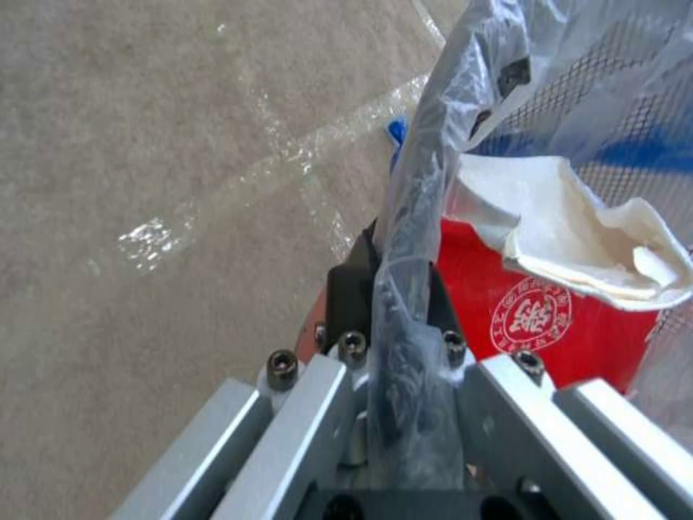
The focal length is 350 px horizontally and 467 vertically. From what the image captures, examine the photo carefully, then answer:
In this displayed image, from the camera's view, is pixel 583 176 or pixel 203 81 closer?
pixel 583 176

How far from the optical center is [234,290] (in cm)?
43.8

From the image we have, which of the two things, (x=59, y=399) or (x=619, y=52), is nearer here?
(x=619, y=52)

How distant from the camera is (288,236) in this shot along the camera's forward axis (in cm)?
49.8

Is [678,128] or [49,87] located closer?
[678,128]

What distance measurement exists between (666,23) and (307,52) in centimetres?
58.6

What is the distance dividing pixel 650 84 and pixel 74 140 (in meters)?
0.521

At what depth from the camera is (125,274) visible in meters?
0.389

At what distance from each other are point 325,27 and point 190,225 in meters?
0.431

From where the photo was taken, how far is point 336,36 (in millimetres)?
698

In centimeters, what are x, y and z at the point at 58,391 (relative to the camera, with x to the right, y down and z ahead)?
(-27.2, 9.5, 33.0)

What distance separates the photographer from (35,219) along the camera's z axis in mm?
367

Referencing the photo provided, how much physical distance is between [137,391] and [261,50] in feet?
1.452

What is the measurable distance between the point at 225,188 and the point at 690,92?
45.3 cm

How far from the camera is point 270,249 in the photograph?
48.0 cm

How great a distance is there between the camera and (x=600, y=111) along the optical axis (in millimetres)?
158

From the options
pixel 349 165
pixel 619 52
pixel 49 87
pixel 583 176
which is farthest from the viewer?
pixel 349 165

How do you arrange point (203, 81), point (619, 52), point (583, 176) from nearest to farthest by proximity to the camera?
1. point (619, 52)
2. point (583, 176)
3. point (203, 81)

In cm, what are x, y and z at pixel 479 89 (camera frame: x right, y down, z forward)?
(4.3, -4.0, 11.1)

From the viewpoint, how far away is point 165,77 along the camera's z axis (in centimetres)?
49.3

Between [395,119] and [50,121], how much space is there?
53.7cm

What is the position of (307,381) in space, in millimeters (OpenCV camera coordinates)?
(-8, 21, 80)

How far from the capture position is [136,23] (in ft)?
1.642
